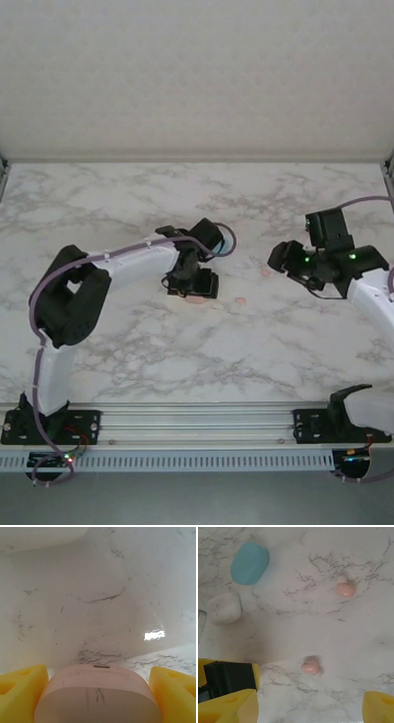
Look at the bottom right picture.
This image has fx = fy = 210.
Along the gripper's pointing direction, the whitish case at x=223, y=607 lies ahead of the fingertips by 210 mm.
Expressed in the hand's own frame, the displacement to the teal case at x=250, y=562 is 79 mm left, 19 mm up and 206 mm forward.
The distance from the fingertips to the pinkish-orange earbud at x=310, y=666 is 160 mm.
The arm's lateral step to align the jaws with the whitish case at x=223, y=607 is 128 mm left.
